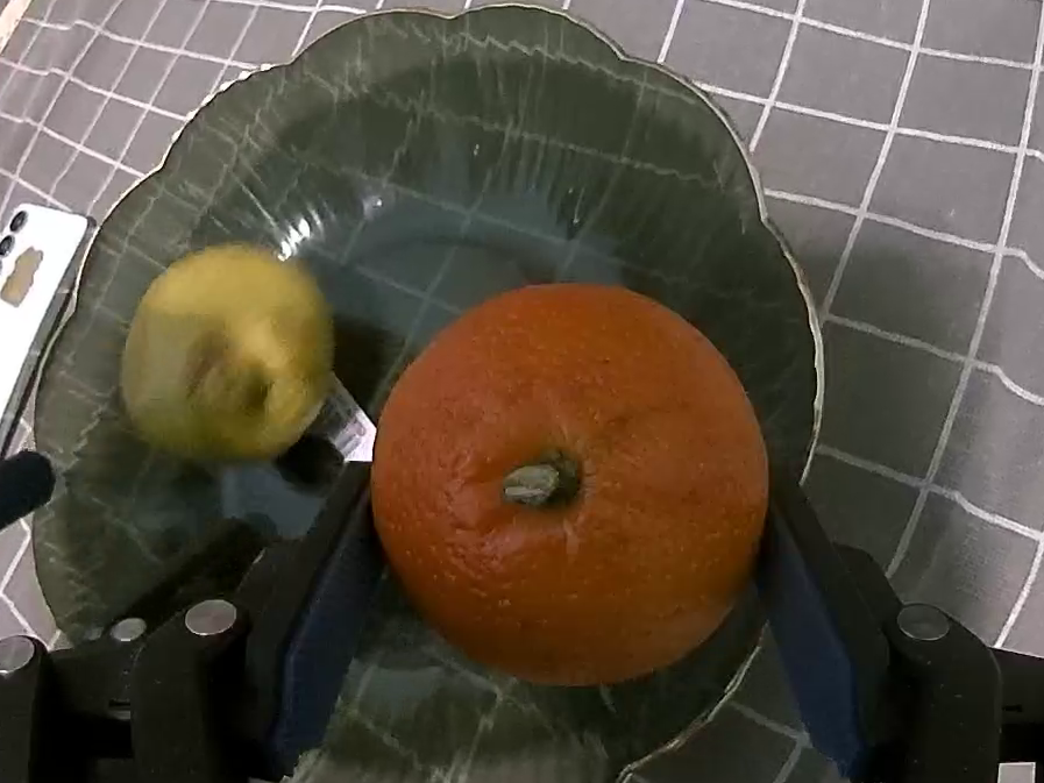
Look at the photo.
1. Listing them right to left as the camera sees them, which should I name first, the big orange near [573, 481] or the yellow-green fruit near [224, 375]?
the big orange
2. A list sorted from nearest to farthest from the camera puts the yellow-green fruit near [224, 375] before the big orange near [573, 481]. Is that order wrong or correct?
wrong
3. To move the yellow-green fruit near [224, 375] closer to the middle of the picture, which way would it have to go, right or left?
right
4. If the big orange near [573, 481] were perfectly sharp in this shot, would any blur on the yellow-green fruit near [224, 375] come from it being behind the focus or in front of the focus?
behind the focus
